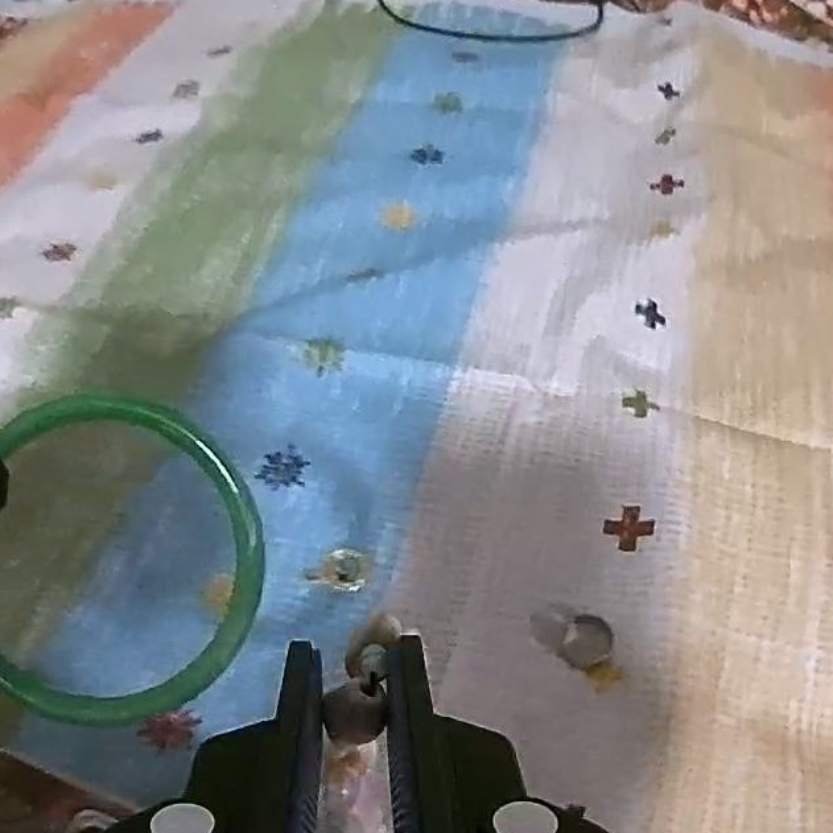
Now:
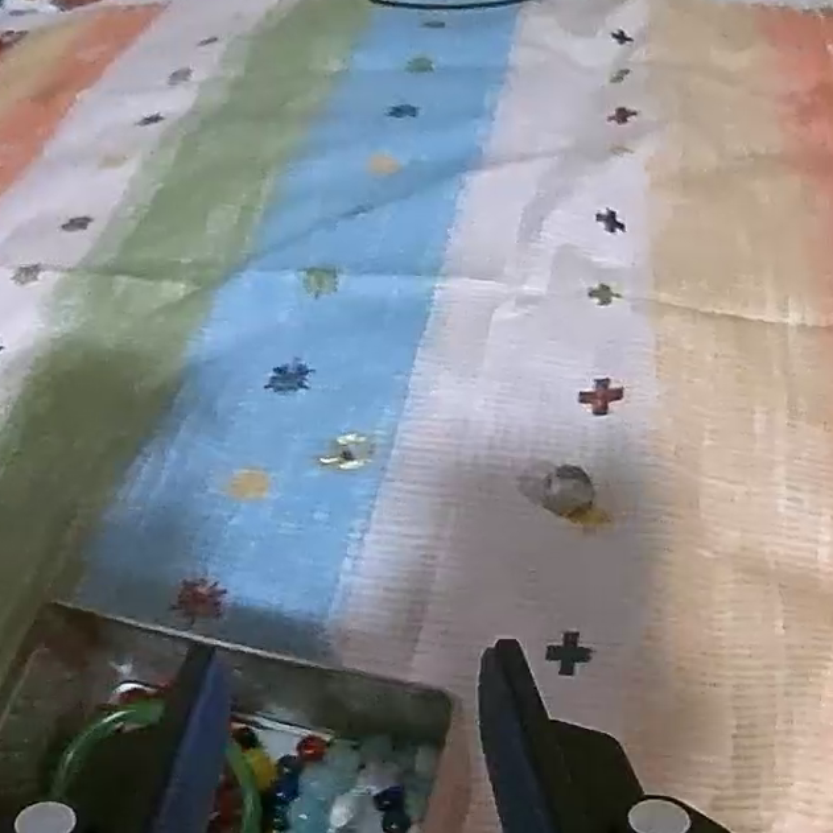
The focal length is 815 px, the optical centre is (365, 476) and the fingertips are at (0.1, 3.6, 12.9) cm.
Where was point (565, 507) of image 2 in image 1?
[580, 659]
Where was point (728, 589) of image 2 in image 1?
[744, 762]
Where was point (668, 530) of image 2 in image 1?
[688, 693]
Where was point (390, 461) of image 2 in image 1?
[388, 585]
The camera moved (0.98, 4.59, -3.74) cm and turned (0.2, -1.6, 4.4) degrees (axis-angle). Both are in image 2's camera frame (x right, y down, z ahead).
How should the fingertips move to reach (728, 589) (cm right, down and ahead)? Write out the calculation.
Match in image 1: (744, 762)
Lens distortion: too large to triangulate
Depth ≈ 27.3 cm
Right of the camera ≈ 13.1 cm
Down from the camera ≈ 4.1 cm
From the fingertips = (right, down, depth) - fingertips = (13.1, 4.1, 27.3) - (0.1, 3.6, 12.9) = (13.0, 0.5, 14.4) cm
Would closing now pinch that exact spot? no
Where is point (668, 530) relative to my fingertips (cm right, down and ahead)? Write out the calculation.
Match in image 1: (688, 693)
Lens distortion: too large to triangulate
Depth ≈ 29.1 cm
Right of the camera ≈ 11.4 cm
Down from the camera ≈ 2.0 cm
From the fingertips = (right, down, depth) - fingertips = (11.4, 2.0, 29.1) - (0.1, 3.6, 12.9) = (11.3, -1.6, 16.2) cm
Would closing now pinch that exact spot? no
